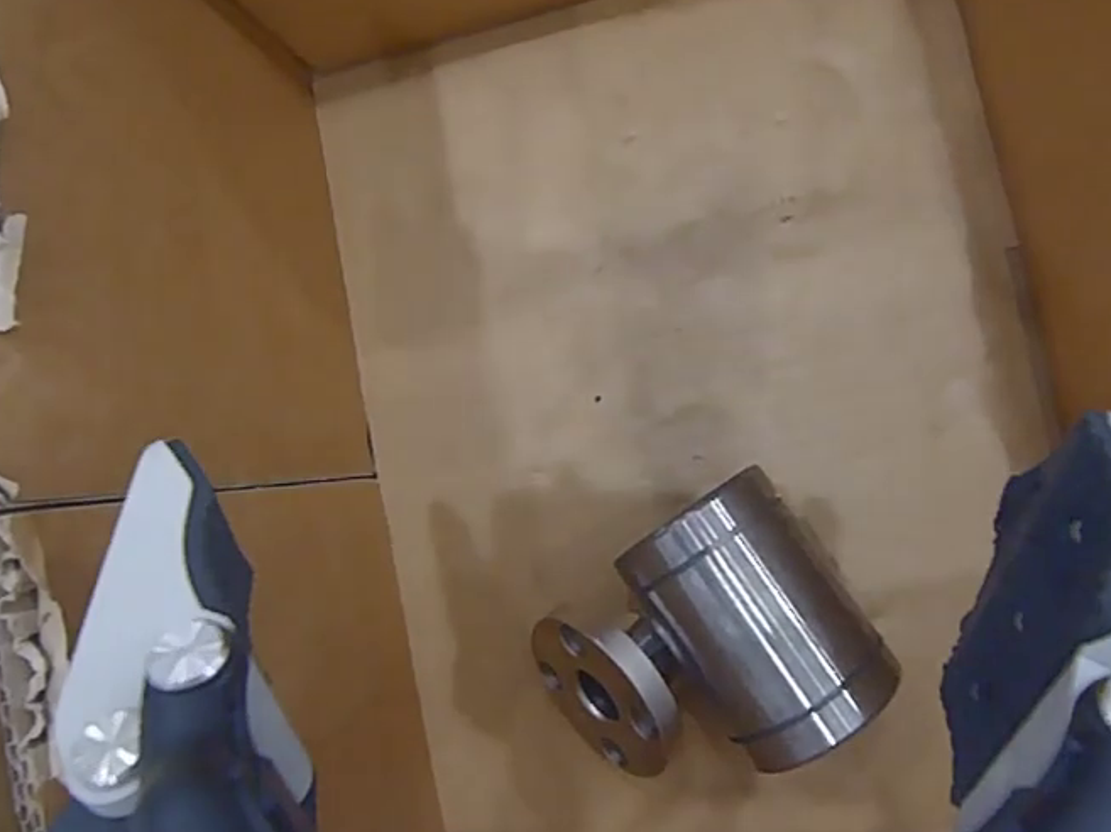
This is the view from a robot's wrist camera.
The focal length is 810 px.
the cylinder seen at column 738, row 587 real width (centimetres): 4.6
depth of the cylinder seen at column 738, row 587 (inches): 8.4
